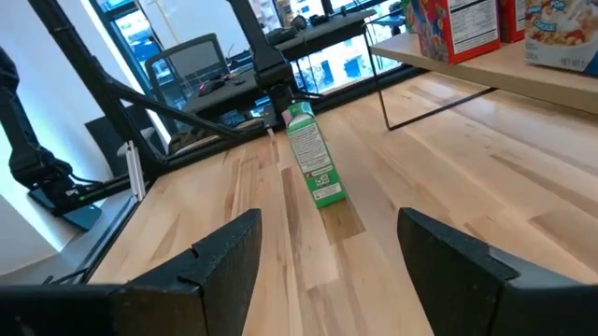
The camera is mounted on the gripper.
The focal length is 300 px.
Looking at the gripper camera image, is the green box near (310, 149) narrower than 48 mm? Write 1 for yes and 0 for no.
1
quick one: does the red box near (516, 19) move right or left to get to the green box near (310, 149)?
left
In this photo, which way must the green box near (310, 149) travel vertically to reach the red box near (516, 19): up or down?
up
